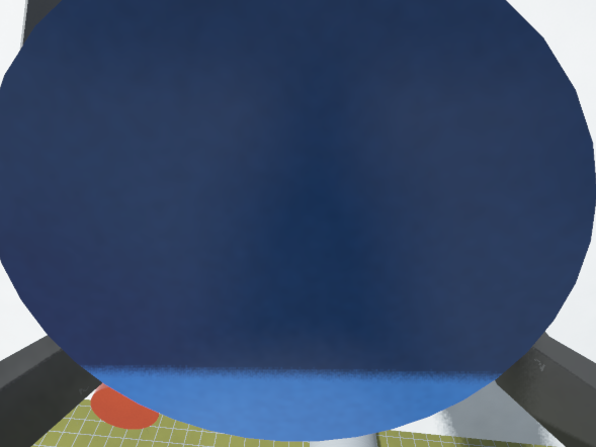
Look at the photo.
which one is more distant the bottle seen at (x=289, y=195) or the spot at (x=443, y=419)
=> The spot at (x=443, y=419).
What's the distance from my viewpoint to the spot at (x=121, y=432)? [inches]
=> 20.1in.
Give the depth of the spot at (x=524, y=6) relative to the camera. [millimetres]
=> 192mm.
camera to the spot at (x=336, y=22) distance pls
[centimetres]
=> 1.5cm.
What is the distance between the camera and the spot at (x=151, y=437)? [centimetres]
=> 51.1cm.
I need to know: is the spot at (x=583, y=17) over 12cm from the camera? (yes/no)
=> Yes.
